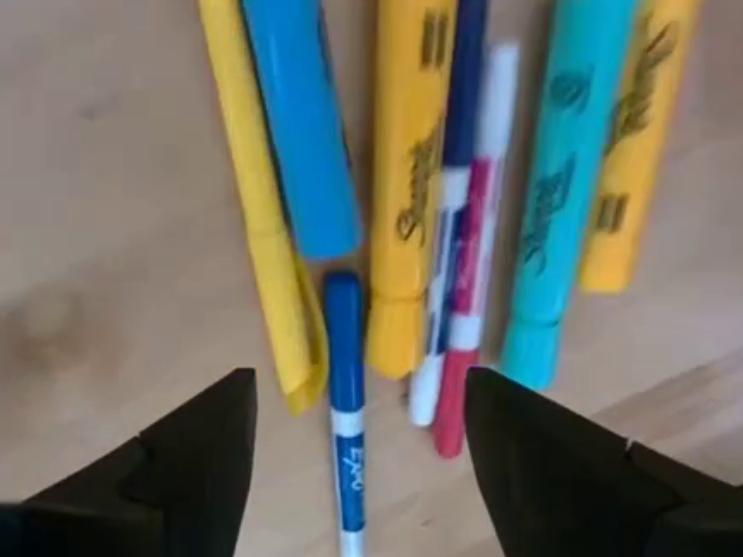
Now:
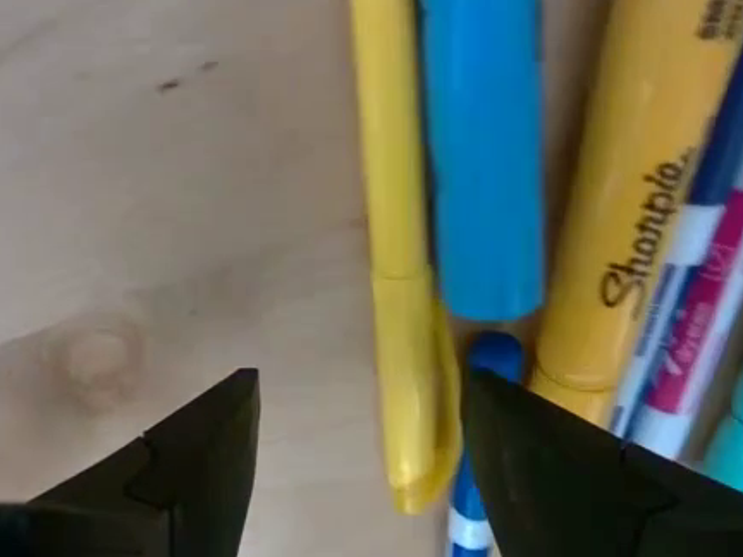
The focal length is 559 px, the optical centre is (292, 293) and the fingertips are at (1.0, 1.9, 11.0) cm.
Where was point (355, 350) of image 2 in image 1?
[245, 295]
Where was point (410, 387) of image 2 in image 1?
[287, 317]
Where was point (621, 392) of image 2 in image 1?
[430, 303]
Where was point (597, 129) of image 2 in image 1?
[379, 123]
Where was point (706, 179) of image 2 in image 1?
[453, 152]
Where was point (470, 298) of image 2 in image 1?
[315, 243]
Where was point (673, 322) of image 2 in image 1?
[454, 251]
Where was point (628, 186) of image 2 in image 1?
[401, 158]
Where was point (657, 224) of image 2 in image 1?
[423, 183]
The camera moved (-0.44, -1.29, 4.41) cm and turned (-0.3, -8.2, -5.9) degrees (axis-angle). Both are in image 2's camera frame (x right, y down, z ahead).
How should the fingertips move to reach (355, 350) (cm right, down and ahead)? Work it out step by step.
In image 1: (245, 295)
Lens distortion: small
Corrected for the turn = (245, 295) rotated by (0.3, 8.2, 5.9) degrees = (325, 291)
Shift in y = 291 - 350 = -59 px
Pixels from centre = 291 - 293 = -2 px
Depth = (focal length · move down - pixels from centre · move ahead) / shift = (559 · (-1.29) - (-2) · 4.41) / (-59) = (-721.11 - (-8.82)) / (-59) = -712.29 / (-59) = 12.1 cm
Right of the camera = (x - centre x) · depth / focal length = (355 - 292) · 12.1 / 559 = 1.4 cm
Down from the camera = (y - centre y) · depth / focal length = (350 - 293) · 12.1 / 559 = 1.2 cm
From the fingertips = (right, down, depth) - fingertips = (1.4, 1.2, 12.1) - (1.0, 1.9, 11.0) = (0.4, -0.7, 1.1) cm
If I closed now, would that point be between the fingertips? maybe
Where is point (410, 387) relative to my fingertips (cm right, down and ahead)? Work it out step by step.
In image 1: (287, 317)
Lens distortion: small
Corrected for the turn = (287, 317) rotated by (0.3, 8.2, 5.9) degrees = (365, 318)
Shift in y = 318 - 387 = -69 px
Pixels from centre = 318 - 293 = 25 px
Depth = (focal length · move down - pixels from centre · move ahead) / shift = (559 · (-1.29) - 25 · 4.41) / (-69) = (-721.11 - 110.25) / (-69) = -831.36 / (-69) = 12.0 cm
Right of the camera = (x - centre x) · depth / focal length = (410 - 292) · 12.0 / 559 = 2.5 cm
Down from the camera = (y - centre y) · depth / focal length = (387 - 293) · 12.0 / 559 = 2.0 cm
From the fingertips = (right, down, depth) - fingertips = (2.5, 2.0, 12.0) - (1.0, 1.9, 11.0) = (1.5, 0.1, 1.0) cm
If I closed now, would that point be between the fingertips? maybe
